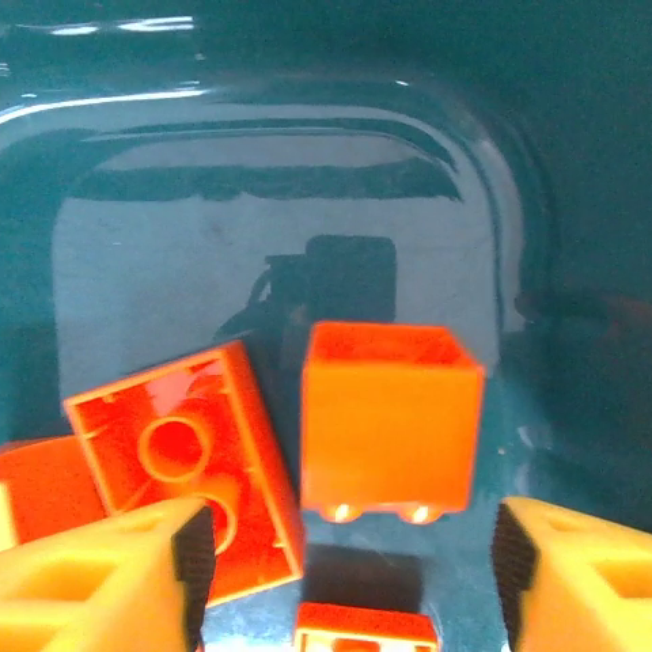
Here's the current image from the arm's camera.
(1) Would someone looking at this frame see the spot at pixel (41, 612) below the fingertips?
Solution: yes
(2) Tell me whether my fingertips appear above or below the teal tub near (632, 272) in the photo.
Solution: below
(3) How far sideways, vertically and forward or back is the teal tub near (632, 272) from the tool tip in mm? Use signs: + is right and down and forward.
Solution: [47, -41, 16]
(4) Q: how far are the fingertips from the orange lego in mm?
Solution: 44
